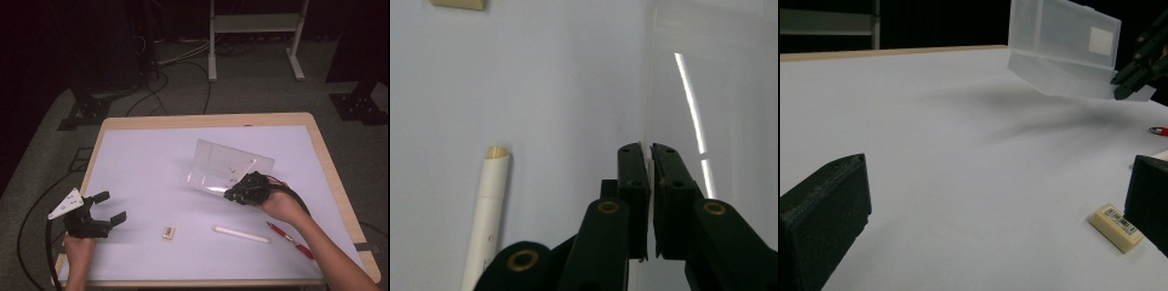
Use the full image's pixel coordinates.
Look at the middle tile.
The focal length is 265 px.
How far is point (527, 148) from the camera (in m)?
0.16
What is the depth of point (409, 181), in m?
0.14
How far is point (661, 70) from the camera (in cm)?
12.7
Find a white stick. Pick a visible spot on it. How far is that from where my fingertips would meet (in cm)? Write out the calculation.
Where the fingertips would meet: at (639, 160), depth ≈ 11.2 cm
White stick: at (487, 205), depth ≈ 13.6 cm
Forward = object depth - fingertip depth = 13.6 - 11.2 = 2.4 cm
Right of the fingertips ≈ -7.7 cm
Down from the fingertips ≈ 2.5 cm
Straight-line distance = sqrt(forward^2 + right^2 + down^2) = sqrt(2.4^2 + (-7.7)^2 + 2.5^2) = 8.4 cm
